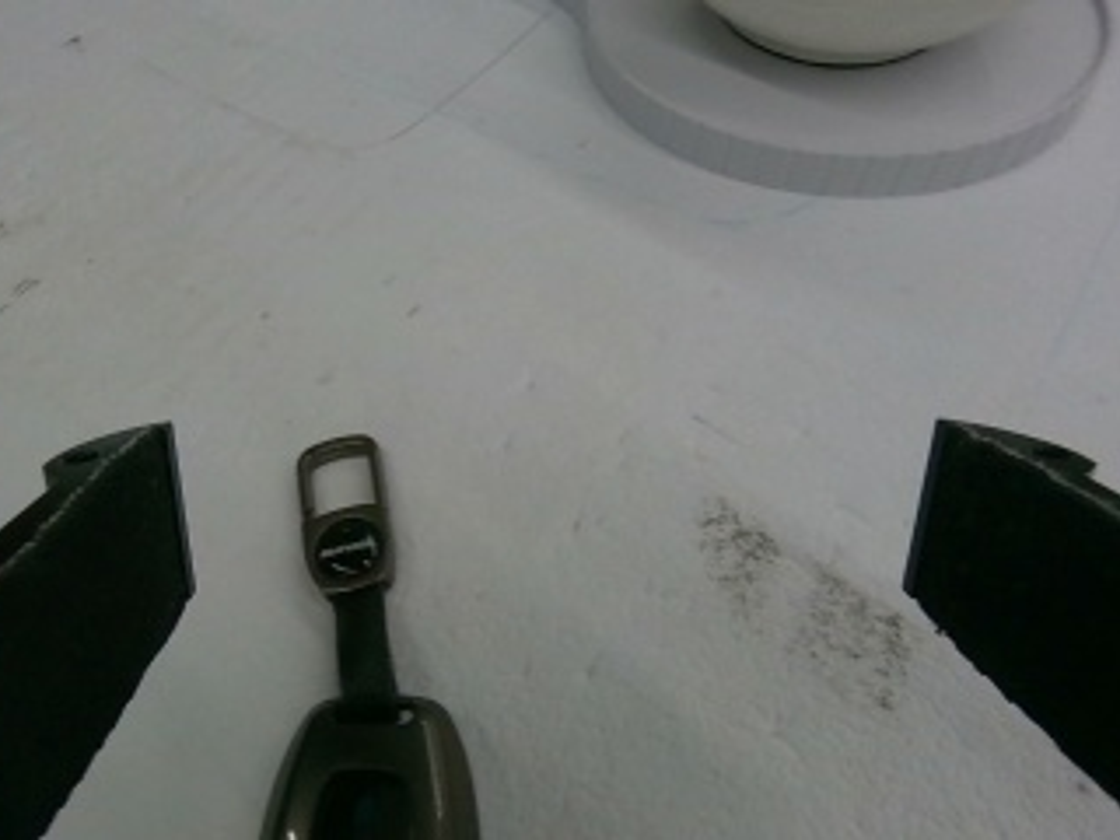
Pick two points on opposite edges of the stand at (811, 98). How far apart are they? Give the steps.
Physical size ≈ 14.3 cm
Opposite edges: (607, 98), (1083, 98)
Size in the image = 1083 - 607 = 476 px
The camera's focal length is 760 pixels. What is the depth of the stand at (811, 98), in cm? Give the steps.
Depth = focal length × physical size / size in the image = 760 × 14.3 / 476 = 22.8 cm
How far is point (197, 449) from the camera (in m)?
0.20
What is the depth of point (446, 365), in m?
0.21
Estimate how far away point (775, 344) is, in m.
0.20
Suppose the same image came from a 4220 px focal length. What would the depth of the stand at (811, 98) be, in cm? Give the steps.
Depth = focal length × physical size / size in the image = 4220 × 14.3 / 476 = 126.8 cm
